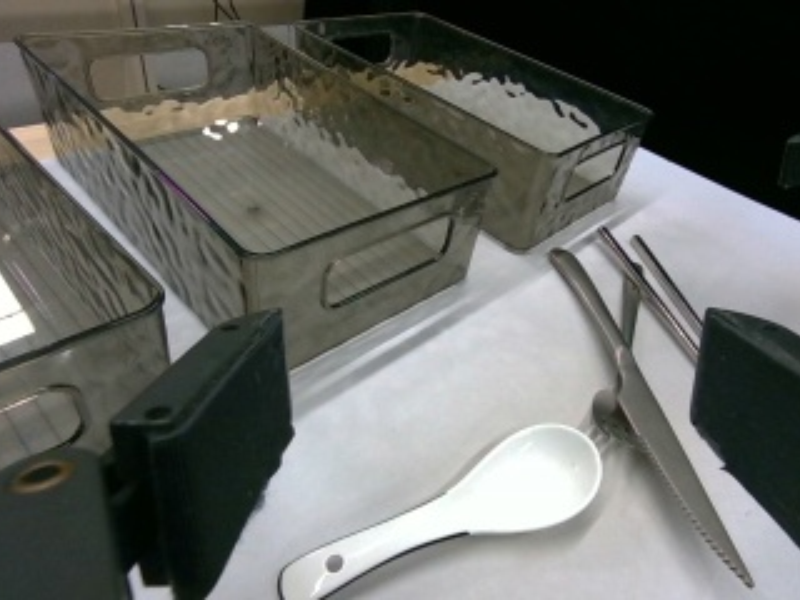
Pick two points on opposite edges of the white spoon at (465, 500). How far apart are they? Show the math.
Physical span ~ 12.4 cm
Endpoints: (302, 555), (599, 456)
Span in pixels = sqrt((599 - 302)**2 + (555 - 456)**2) = 313 px
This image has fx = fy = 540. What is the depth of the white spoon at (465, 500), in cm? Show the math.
Depth = focal length * physical span / span in pixels = 540 * 12.4 / 313 = 21.4 cm
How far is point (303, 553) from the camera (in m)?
0.20
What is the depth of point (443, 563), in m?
0.21
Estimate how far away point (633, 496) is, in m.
0.24
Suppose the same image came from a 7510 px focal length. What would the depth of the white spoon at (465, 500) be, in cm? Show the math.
Depth = focal length * physical span / span in pixels = 7510 * 12.4 / 313 = 297.5 cm
